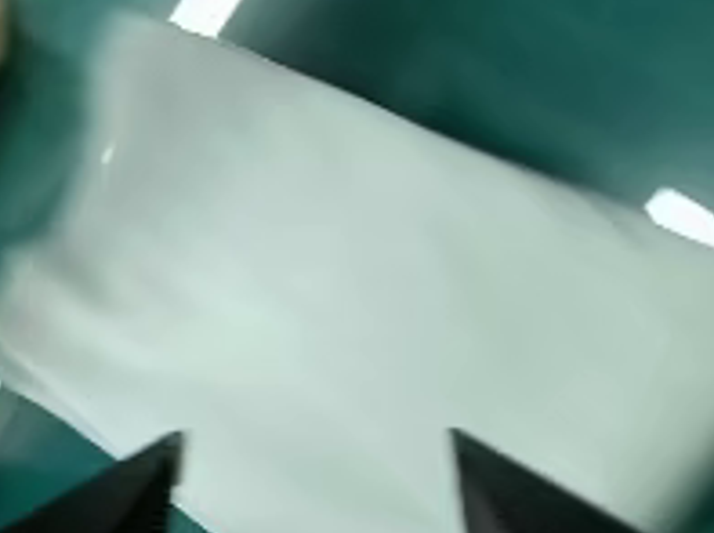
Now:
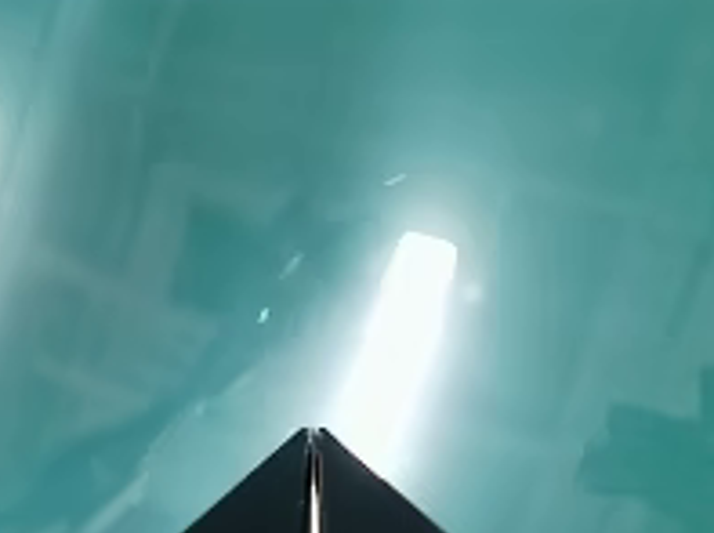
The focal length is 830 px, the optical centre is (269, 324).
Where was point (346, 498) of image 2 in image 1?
on the gripper
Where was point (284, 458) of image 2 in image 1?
on the gripper
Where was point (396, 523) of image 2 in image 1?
on the gripper
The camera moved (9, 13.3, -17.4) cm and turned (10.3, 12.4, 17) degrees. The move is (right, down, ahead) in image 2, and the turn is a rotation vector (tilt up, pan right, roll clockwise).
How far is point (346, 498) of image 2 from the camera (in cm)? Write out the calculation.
Match in image 1: it moves with the camera, so can't triangulate
Depth ≈ 13.1 cm
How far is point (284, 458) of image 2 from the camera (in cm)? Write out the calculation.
Match in image 1: it moves with the camera, so can't triangulate
Depth ≈ 15.0 cm
